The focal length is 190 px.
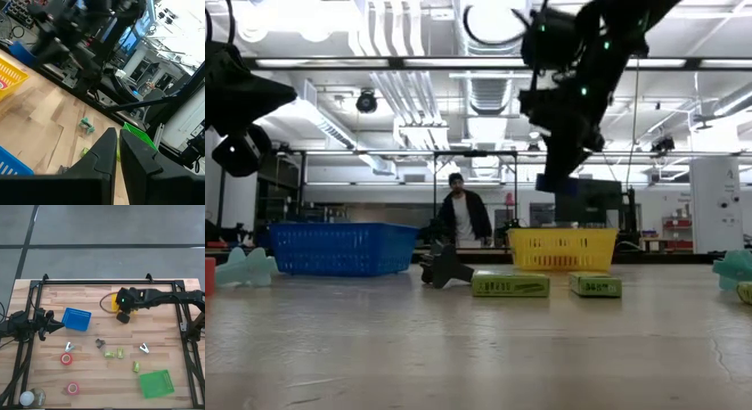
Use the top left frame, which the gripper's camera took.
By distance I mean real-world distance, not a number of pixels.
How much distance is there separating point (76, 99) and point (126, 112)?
28.7 cm

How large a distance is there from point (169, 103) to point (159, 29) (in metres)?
3.999

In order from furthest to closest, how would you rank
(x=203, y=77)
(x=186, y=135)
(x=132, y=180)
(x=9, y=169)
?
1. (x=186, y=135)
2. (x=203, y=77)
3. (x=9, y=169)
4. (x=132, y=180)

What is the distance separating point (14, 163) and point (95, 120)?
0.519 meters

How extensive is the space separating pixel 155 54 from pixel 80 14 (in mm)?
4216

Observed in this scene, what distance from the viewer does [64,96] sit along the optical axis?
780 mm

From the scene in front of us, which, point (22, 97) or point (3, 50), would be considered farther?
point (3, 50)

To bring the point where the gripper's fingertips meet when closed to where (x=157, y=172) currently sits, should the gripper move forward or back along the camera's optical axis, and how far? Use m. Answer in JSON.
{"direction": "back", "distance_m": 0.050}

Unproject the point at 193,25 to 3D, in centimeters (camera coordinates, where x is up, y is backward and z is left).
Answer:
(168.0, -404.3, -199.0)

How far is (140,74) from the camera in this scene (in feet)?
14.199

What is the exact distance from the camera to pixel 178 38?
422.4 cm

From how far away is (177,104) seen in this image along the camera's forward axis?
2.592 feet

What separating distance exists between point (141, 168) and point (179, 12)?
15.643ft

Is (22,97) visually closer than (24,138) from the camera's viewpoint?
No

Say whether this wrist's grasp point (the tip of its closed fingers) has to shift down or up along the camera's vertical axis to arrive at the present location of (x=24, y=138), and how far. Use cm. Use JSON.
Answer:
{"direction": "down", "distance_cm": 6.1}

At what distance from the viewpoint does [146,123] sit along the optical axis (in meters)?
0.937

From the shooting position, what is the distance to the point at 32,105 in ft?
1.852

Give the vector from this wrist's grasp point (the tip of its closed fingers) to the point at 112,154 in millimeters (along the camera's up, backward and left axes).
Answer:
(-1, 36, 5)

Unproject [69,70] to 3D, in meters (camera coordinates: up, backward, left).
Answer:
(0.151, -0.883, 0.159)

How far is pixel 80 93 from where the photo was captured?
816 millimetres

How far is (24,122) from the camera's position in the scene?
0.468 meters

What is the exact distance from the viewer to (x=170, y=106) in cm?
80.8

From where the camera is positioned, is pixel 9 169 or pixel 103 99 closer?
pixel 9 169

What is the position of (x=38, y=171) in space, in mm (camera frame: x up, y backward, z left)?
(-136, -359, 127)

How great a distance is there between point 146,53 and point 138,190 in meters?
4.487

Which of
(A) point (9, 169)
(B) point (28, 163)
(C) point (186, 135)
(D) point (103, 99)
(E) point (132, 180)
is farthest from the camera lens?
(C) point (186, 135)

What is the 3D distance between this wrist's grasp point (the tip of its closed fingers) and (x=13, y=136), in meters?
0.361
